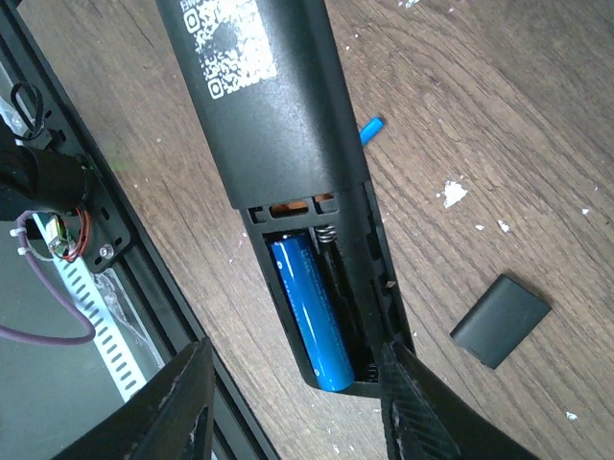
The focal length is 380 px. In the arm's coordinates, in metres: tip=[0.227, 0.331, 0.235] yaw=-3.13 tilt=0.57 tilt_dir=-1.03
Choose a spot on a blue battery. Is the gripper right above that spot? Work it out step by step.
Blue battery: pixel (293, 253)
Spot straight below the gripper: (316, 359)
Error right in the image ≈ -0.005 m
Error up in the image ≈ 0.028 m
Image right, in the arm's axes = (cos(yaw), sin(yaw)) = (cos(-3.13), sin(-3.13)) = (-1.000, -0.012)
Image up, in the arm's axes = (-sin(yaw), cos(yaw)) = (0.012, -1.000)
Move = error right × image right + error up × image up = -0.005 × (-1.000, -0.012) + 0.028 × (0.012, -1.000) = (0.005, -0.028) m
New position = tip + move = (0.227, 0.331) + (0.005, -0.028) = (0.232, 0.303) m
Distance to move = √(0.005² + (-0.028)²) = 0.028 m
Lined up (within 0.02 m)? 0.028 ≥ 0.02, so no
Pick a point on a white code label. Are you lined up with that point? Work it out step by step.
White code label: pixel (226, 28)
Spot straight below the gripper: (316, 359)
Error right in the image ≈ -0.011 m
Error up in the image ≈ 0.076 m
Image right, in the arm's axes = (cos(yaw), sin(yaw)) = (cos(-3.13), sin(-3.13)) = (-1.000, -0.012)
Image up, in the arm's axes = (-sin(yaw), cos(yaw)) = (0.012, -1.000)
Move = error right × image right + error up × image up = -0.011 × (-1.000, -0.012) + 0.076 × (0.012, -1.000) = (0.012, -0.076) m
New position = tip + move = (0.227, 0.331) + (0.012, -0.076) = (0.239, 0.255) m
Distance to move = √(0.012² + (-0.076)²) = 0.077 m
Lined up (within 0.02 m)? 0.077 ≥ 0.02, so no
